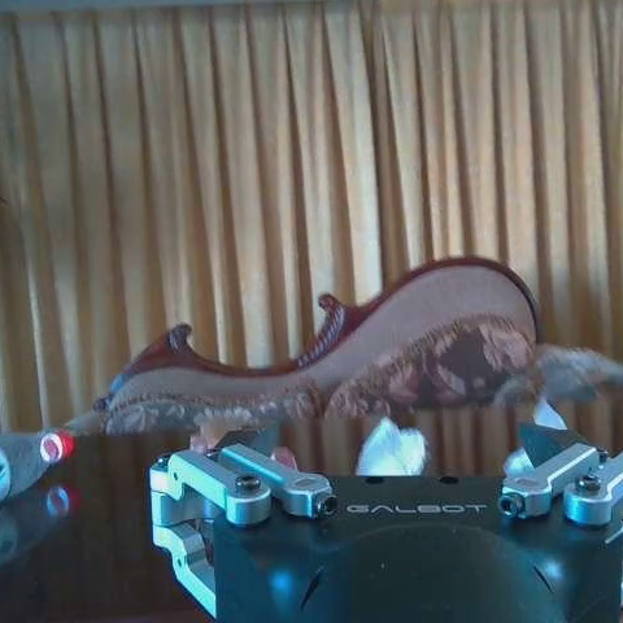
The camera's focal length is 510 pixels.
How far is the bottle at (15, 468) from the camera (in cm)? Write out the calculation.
True span ≈ 6.4 cm
Opposite edges: (0, 434), (25, 489)
Apparent span = sqrt((25 - 0)^2 + (489 - 434)^2) = 60 px
Distance = focal length * true span / apparent span = 510 * 6.4 / 60 = 54.4 cm
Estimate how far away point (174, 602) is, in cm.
33.8
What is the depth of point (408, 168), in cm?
246.2
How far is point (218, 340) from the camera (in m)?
2.450
